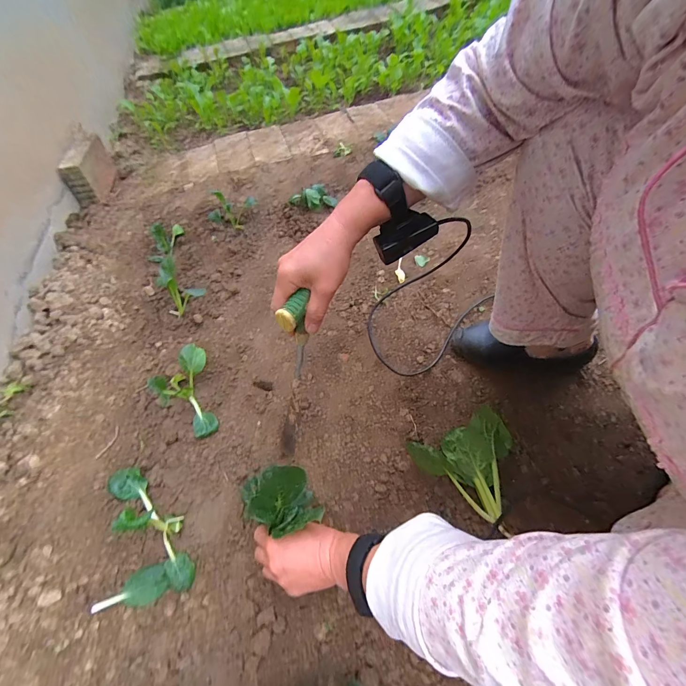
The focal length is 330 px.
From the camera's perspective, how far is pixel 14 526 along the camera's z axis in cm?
44.6

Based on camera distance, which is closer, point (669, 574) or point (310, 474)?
point (669, 574)

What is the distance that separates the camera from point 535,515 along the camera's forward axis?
471mm

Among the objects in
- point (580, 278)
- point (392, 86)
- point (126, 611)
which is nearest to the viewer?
point (580, 278)

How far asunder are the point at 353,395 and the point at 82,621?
46.1 cm

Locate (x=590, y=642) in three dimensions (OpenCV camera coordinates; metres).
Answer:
(0.115, 0.140, 0.154)

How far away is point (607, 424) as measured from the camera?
1.748 feet

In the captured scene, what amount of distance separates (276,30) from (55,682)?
208.1 centimetres

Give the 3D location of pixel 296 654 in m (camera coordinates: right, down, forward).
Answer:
(-0.057, 0.382, 0.407)

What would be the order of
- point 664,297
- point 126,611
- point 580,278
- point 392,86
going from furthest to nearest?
point 392,86 > point 126,611 > point 580,278 > point 664,297

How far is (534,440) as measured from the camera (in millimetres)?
530

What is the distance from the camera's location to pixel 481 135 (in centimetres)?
30.7

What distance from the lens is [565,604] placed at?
17.4cm

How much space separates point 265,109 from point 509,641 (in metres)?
1.358

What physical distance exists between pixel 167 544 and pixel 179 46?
6.257 feet

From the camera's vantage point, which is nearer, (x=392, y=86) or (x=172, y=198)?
(x=172, y=198)

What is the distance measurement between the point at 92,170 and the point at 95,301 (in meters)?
0.437

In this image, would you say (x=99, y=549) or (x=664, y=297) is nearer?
(x=664, y=297)

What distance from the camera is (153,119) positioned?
1.206 metres

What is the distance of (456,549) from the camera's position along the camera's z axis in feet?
0.865

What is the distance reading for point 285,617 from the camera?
42.1cm

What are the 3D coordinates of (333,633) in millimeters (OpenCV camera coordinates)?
(-12, 368, 420)

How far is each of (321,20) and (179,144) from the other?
0.963 metres
